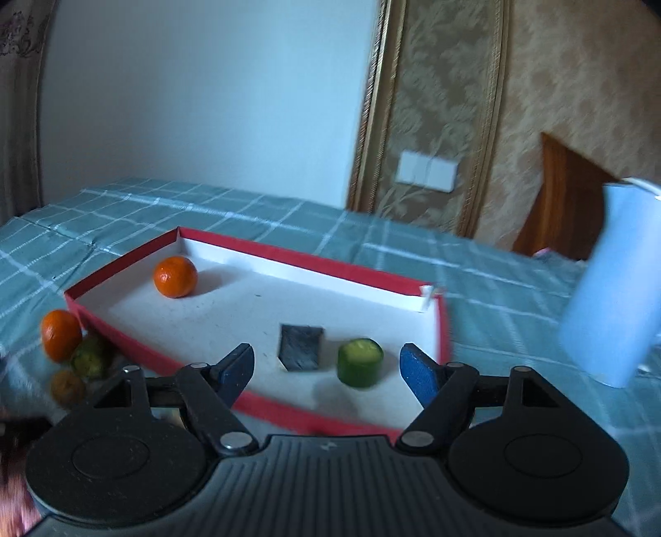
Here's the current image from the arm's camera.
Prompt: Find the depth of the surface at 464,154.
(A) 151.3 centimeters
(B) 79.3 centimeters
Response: B

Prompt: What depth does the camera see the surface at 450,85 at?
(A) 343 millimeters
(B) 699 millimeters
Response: B

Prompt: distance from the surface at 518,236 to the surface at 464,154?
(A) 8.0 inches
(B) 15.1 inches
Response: B

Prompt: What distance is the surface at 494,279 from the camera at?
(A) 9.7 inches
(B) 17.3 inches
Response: B

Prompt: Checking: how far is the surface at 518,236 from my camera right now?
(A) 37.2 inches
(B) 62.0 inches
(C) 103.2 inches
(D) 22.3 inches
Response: A

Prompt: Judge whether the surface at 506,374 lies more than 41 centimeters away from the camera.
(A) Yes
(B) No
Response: B

